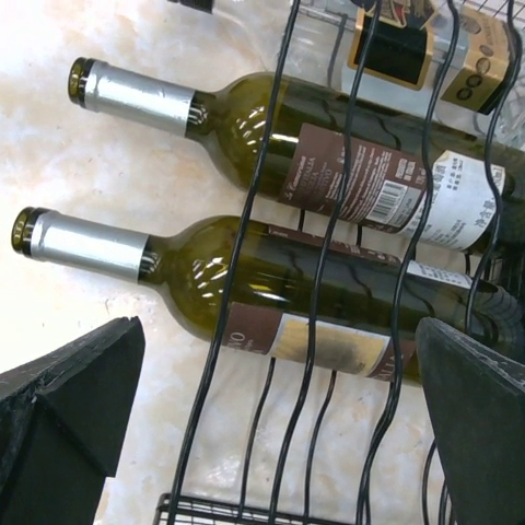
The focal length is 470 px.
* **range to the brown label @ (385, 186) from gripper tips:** 15.0 centimetres
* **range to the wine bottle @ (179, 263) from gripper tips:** 11.9 centimetres
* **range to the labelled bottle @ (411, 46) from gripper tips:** 21.8 centimetres
